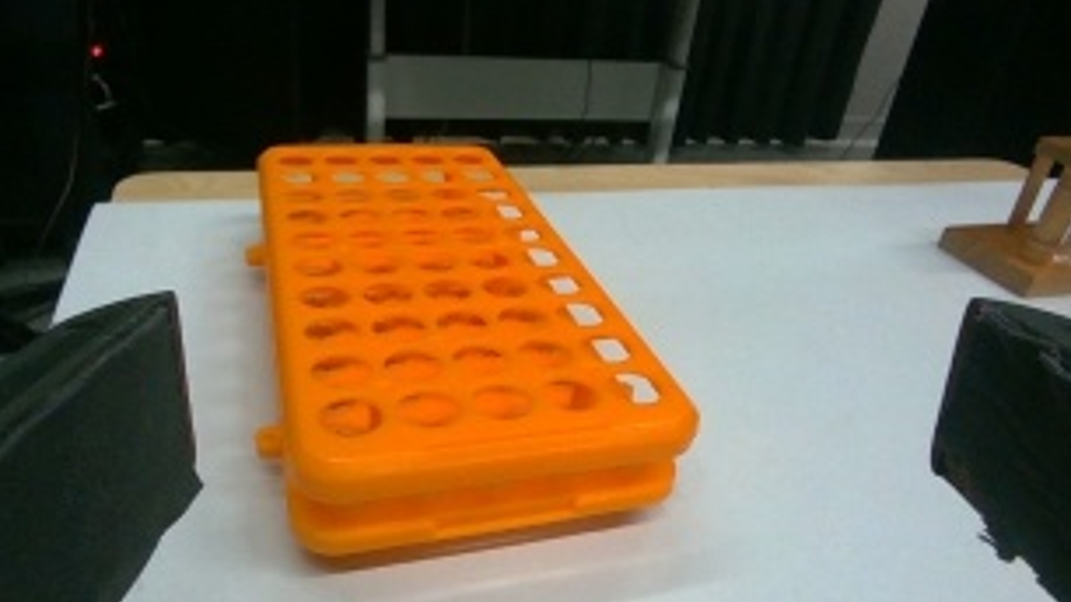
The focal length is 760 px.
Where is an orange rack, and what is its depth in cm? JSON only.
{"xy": [491, 414], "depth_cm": 22.7}
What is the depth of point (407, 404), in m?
0.229
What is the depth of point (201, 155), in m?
1.923
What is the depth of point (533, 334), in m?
0.265
